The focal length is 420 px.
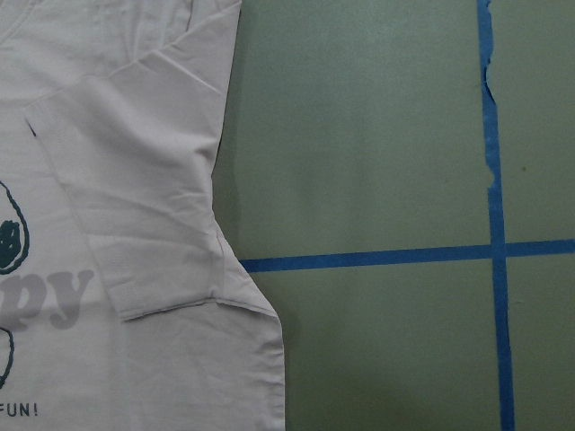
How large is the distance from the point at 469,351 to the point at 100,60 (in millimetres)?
343

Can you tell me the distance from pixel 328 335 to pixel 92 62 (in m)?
0.266

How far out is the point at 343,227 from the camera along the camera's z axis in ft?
0.988

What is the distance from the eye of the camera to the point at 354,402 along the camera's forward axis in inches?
11.81

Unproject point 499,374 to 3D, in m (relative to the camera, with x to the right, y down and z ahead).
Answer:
(0.150, 0.115, 0.295)

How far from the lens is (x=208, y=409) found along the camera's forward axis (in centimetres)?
30.5

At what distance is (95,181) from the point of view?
12.09 inches

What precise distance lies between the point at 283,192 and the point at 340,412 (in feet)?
0.541

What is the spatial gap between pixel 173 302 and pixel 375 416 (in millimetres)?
168

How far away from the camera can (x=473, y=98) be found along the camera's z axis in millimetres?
297

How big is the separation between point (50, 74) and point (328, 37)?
8.22 inches

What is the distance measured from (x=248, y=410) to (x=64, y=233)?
7.43 inches

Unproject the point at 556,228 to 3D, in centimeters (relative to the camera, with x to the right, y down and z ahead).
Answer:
(19.0, 1.0, 29.4)

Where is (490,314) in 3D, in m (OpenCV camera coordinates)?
(0.143, 0.072, 0.296)

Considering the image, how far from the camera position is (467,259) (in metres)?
0.297

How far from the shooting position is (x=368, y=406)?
0.983 feet

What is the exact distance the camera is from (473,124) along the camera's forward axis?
0.297 m

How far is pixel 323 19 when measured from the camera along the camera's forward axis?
0.991 ft
